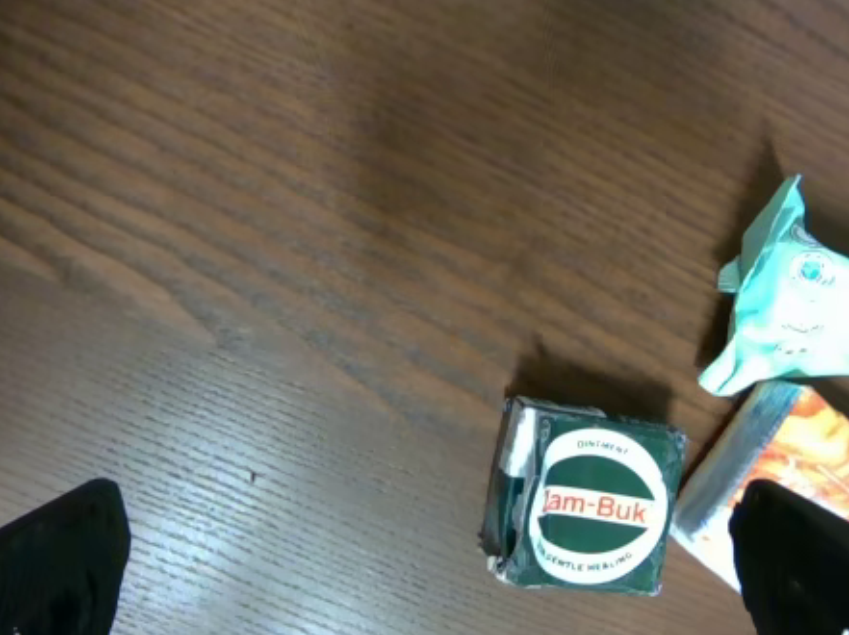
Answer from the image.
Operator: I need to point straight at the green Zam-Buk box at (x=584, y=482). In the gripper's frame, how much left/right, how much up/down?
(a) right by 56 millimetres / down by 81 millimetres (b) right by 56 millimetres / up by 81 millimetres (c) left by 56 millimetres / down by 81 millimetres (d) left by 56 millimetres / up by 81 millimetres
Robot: (a) right by 56 millimetres / down by 81 millimetres
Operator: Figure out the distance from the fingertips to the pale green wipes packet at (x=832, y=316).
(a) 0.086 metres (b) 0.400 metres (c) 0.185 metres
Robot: (c) 0.185 metres
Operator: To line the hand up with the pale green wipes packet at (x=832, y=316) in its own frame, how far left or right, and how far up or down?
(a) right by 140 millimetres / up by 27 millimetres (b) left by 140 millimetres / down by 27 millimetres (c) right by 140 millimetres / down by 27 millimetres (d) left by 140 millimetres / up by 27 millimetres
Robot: (c) right by 140 millimetres / down by 27 millimetres
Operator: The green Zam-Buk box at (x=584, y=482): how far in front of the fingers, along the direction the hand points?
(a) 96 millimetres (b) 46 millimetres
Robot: (a) 96 millimetres
